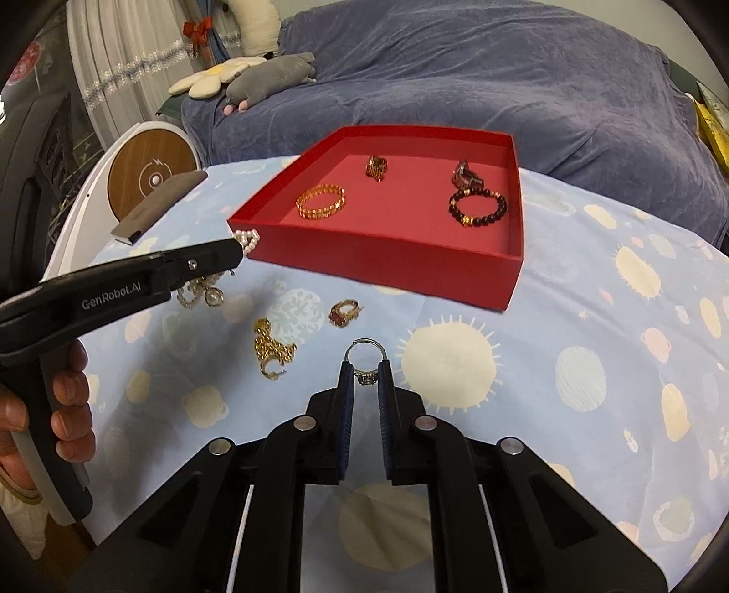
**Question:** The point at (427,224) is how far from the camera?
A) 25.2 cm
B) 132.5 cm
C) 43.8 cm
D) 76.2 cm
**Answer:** A

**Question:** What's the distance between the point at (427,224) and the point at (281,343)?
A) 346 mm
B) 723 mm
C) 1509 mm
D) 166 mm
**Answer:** D

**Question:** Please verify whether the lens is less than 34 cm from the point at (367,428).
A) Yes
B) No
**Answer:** A

